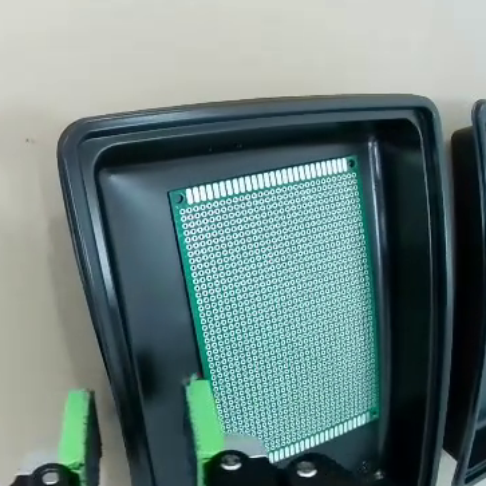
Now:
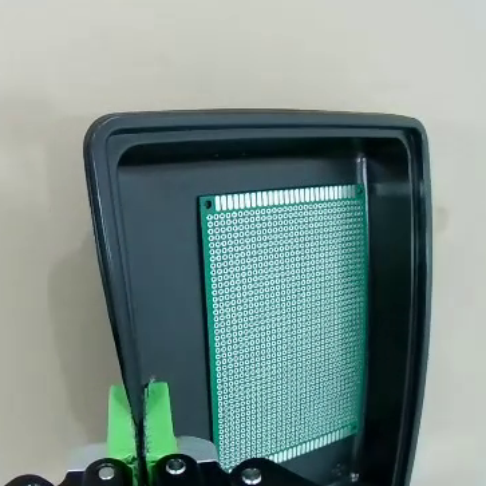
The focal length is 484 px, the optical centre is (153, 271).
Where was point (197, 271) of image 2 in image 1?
moved
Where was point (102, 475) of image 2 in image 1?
on the gripper
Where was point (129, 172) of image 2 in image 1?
moved
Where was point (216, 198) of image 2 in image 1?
moved
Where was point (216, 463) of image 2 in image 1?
on the gripper
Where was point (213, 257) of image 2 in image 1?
moved
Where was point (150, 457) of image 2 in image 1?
on the gripper
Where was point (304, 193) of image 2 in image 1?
moved
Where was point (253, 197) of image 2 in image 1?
moved
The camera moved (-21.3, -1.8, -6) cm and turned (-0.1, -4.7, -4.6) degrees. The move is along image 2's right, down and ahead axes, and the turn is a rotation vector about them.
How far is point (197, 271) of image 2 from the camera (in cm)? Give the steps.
Match in image 1: it moved, so can't triangulate
Depth by eye: about 16.5 cm
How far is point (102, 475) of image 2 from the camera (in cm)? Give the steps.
Match in image 1: it moves with the camera, so can't triangulate
Depth by eye: about 10.2 cm
